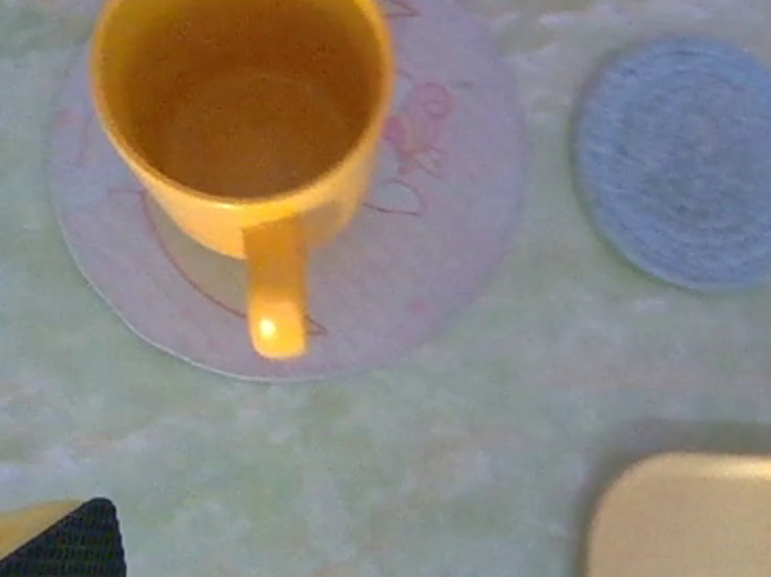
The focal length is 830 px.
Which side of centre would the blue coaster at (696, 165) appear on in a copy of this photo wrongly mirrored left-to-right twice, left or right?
Right.
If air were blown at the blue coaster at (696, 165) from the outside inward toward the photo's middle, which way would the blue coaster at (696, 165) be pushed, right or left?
Left.
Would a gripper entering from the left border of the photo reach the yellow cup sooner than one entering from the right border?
Yes.
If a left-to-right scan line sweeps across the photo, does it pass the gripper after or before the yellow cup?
After.
